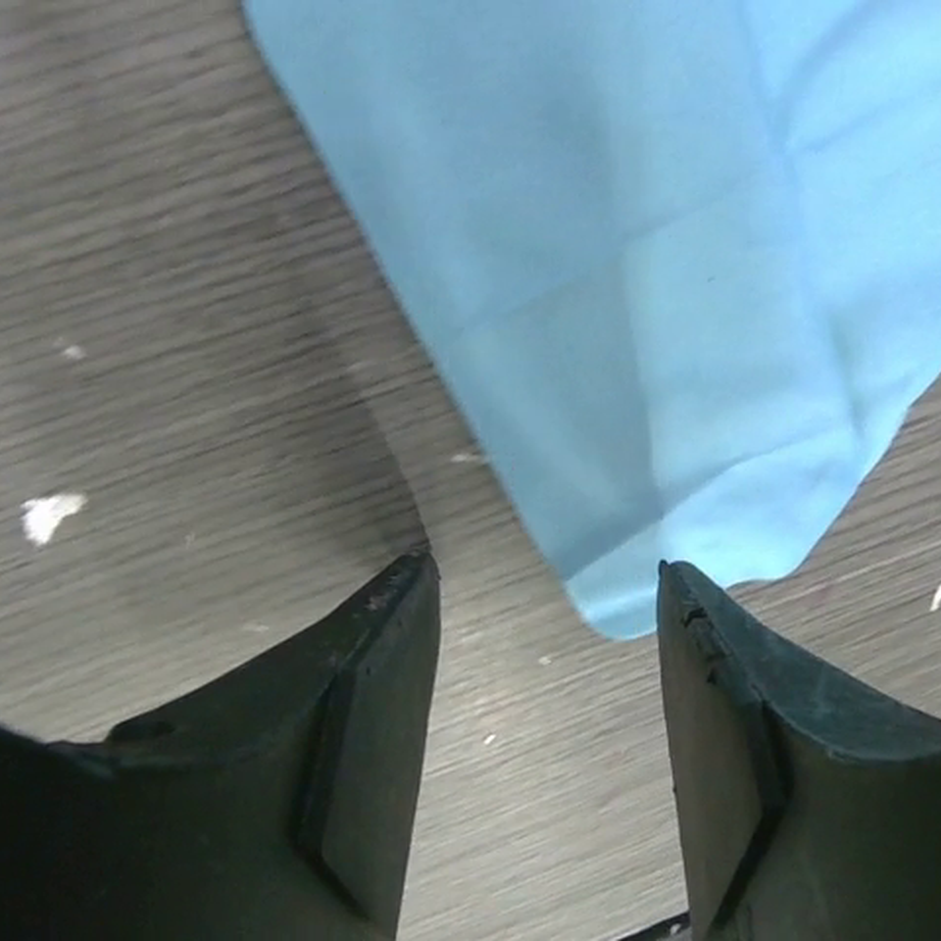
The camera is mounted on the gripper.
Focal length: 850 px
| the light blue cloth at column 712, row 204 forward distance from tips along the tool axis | 3 cm. |
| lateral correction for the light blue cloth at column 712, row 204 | Right. |
